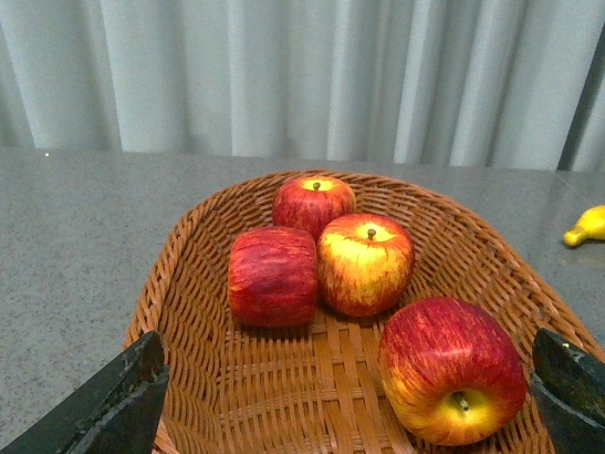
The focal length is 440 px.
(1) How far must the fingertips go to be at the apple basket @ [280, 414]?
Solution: Something like 16.4 cm.
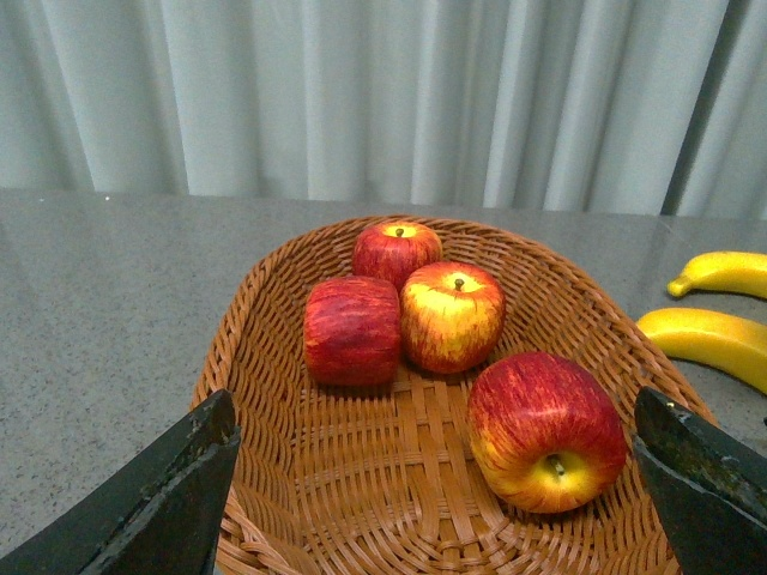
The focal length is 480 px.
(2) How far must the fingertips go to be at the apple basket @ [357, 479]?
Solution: Something like 16.5 cm.
